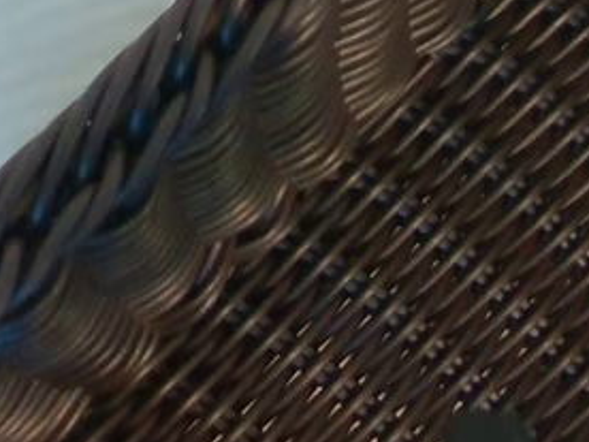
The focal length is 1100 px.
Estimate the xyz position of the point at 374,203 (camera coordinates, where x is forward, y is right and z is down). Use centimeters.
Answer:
(26.2, 1.9, -0.4)

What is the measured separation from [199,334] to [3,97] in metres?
0.069

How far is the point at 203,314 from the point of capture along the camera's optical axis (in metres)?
0.248

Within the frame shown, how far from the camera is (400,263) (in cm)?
26.3

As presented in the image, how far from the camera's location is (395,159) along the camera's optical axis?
10.38 inches

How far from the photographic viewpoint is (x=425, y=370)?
263 millimetres

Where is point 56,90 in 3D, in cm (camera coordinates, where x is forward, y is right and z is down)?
(24.8, -5.4, -2.9)

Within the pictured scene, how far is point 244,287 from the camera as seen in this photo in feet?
0.829

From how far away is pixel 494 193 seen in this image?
270 millimetres

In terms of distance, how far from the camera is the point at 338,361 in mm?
258

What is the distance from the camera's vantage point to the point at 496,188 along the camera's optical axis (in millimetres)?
270

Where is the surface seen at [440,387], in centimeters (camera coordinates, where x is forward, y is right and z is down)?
(26.4, 3.4, 3.9)

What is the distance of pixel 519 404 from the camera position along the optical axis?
26.8cm

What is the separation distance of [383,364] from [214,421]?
41mm
